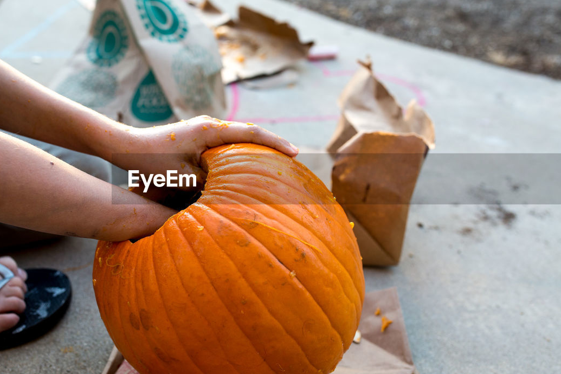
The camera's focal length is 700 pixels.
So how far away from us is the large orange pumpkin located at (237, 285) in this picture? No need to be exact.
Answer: 62 centimetres
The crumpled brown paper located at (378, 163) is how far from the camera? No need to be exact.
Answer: 89 centimetres
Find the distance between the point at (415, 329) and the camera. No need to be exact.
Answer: 85 centimetres
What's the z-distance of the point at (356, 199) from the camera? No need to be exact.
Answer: 91 centimetres
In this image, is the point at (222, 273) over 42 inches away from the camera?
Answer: no
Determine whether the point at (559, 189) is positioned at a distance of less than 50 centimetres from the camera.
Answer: no
